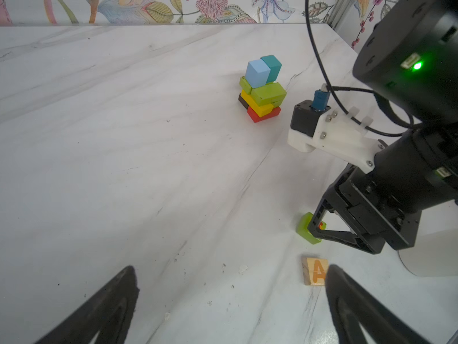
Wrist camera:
tool tip to the white green-capped bottle along axis ... 103 millimetres
the tower distance from fingertips ... 315 millimetres
L/R of the white green-capped bottle w.r.t. gripper ... right
